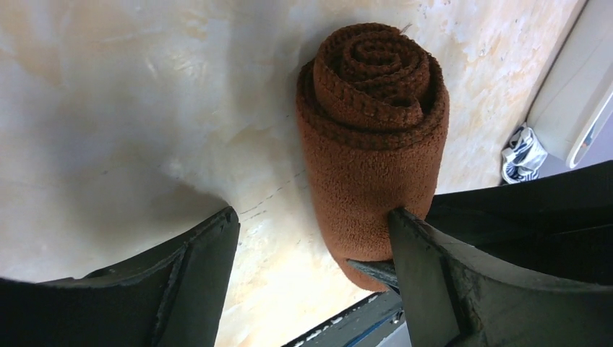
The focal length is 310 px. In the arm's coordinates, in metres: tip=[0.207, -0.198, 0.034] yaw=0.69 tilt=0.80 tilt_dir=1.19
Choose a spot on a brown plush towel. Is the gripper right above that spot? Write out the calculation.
Brown plush towel: at (373, 97)
Where the gripper would land: (277, 190)
Offset right in the picture ≈ 0.014 m
Offset up in the picture ≈ 0.057 m
Picture right, in the arm's axes = (cos(yaw), sin(yaw)) = (cos(0.69), sin(0.69)) = (0.771, 0.637)
Picture up, in the arm's axes = (-sin(yaw), cos(yaw)) = (-0.637, 0.771)
Move = offset right * picture right + offset up * picture up = 0.014 * (0.771, 0.637) + 0.057 * (-0.637, 0.771) = (-0.026, 0.053) m
Target = tip + move = (0.207, -0.198) + (-0.026, 0.053) = (0.181, -0.145) m
Distance to move = sqrt((-0.026)^2 + 0.053^2) = 0.059 m
Lined up (within 0.02 m)? 0.059 >= 0.02, so no
